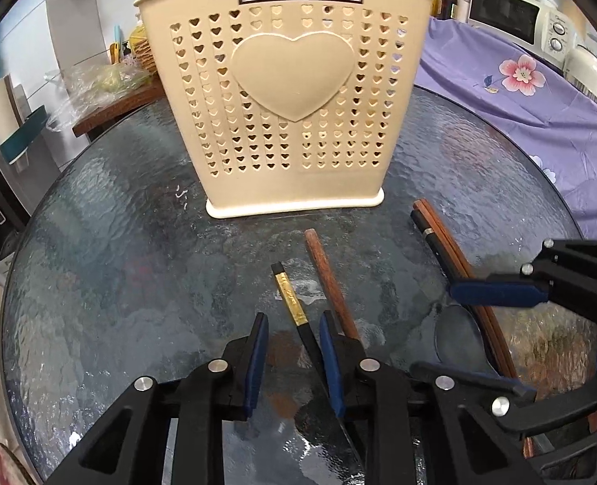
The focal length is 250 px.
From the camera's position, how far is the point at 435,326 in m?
0.126

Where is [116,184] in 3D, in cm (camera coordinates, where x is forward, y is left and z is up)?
(21.6, 19.9, 6.7)

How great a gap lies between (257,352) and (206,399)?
0.032m

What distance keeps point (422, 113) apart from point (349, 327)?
1.106ft

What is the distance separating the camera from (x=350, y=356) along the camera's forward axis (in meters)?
0.084

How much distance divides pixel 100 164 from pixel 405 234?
37.0cm

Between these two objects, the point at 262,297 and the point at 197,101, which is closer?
the point at 197,101

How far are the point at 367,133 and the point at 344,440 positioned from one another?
0.547 feet

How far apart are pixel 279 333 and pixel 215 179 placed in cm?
10.1

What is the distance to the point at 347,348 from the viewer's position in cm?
8.9

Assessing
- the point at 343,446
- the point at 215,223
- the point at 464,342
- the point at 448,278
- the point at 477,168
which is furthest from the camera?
the point at 477,168

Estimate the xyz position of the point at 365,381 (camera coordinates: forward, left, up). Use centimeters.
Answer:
(7.0, -2.2, -4.5)

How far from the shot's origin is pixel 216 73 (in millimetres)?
93

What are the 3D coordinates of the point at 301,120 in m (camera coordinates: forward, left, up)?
(0.122, -0.002, 0.065)

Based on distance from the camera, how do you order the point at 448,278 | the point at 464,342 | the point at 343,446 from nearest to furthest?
the point at 343,446
the point at 464,342
the point at 448,278

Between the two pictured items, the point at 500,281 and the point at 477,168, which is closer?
the point at 500,281

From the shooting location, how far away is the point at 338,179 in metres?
0.161

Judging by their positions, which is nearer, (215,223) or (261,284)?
(261,284)

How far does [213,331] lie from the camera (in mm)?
128

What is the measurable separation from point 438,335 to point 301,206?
124 mm

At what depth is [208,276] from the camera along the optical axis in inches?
5.86

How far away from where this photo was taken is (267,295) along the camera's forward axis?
0.141 metres

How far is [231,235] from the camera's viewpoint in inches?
6.61
